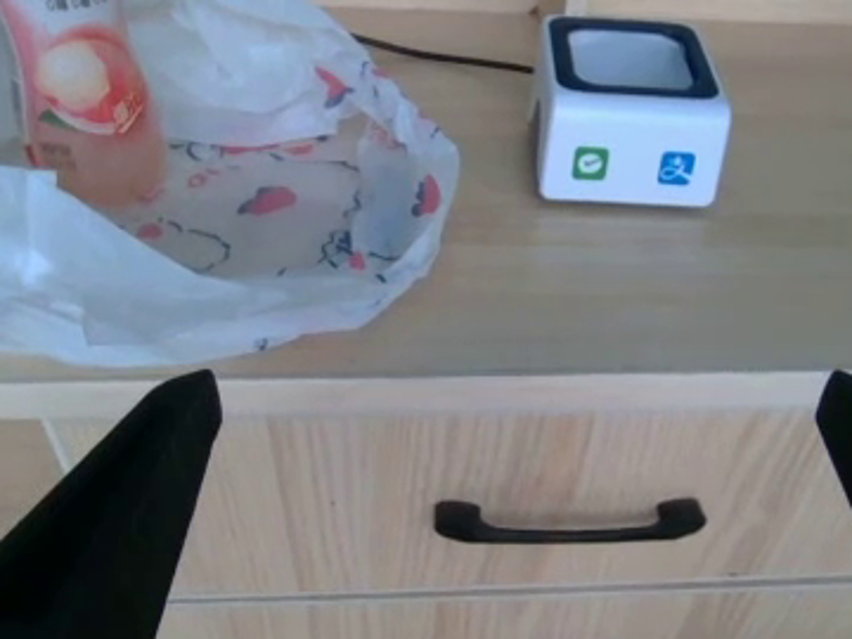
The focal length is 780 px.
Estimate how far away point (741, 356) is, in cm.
34.3
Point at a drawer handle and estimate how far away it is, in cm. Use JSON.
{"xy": [460, 517], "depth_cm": 37.0}
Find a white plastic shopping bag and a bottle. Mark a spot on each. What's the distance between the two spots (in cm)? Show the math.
White plastic shopping bag: pixel (282, 242), depth: about 38.3 cm
Bottle: pixel (93, 131), depth: about 38.3 cm
Gap in the image plane: about 11.0 cm
Depth gap = 38.3 - 38.3 = 0.0 cm
Total distance = sqrt(gap in the image plane^2 + depth gap^2) = sqrt(11.0^2 + 0.0^2) = 11.0 cm
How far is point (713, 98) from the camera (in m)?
0.413
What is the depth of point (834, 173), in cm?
48.7
